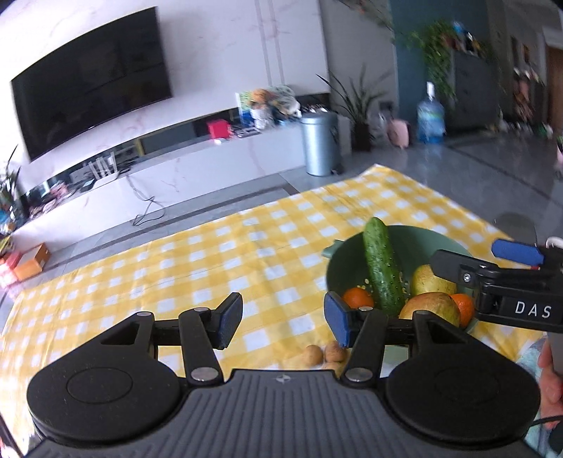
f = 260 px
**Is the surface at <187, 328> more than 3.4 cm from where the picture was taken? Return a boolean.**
True

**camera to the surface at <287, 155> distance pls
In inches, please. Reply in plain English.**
From where the picture was taken, the surface at <287, 155> is about 70.4 in away.

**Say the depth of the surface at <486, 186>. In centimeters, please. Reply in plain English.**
The distance from the camera to the surface at <486, 186> is 134.5 cm.

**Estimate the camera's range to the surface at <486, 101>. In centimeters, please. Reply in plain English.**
The distance from the camera to the surface at <486, 101> is 211.2 cm.

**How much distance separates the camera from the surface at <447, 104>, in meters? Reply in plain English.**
From the viewpoint of this photo, the surface at <447, 104> is 2.023 m away.

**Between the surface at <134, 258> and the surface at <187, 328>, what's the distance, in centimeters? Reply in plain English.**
Taking depth into account, the surface at <134, 258> and the surface at <187, 328> are 50.9 cm apart.

